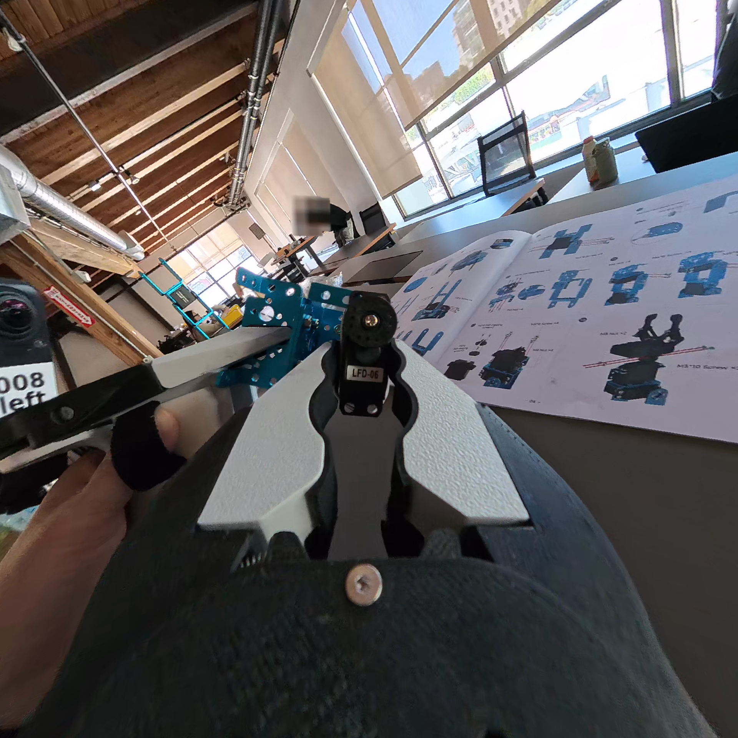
**I want to know how far pixel (522,97) is from the camera. In meters, please. Round it.**
3.0

**I want to know how far pixel (439,311) is from the camera. In meters, please. Round it.**
0.4

**I want to know how far pixel (24,9) is from the camera. In meters, please. Round it.**
2.2

**I want to know how far pixel (204,70) is from the camera. In meters, please. Round it.**
3.8

**I want to know how far pixel (622,75) is from the camera. In meters, please. Round it.**
2.4

**How far do you reckon pixel (617,511) is from pixel (266,293) in meters? Round it.**
0.2

**Would pixel (266,293) be more than 0.078 meters from the camera in this shot?**
Yes

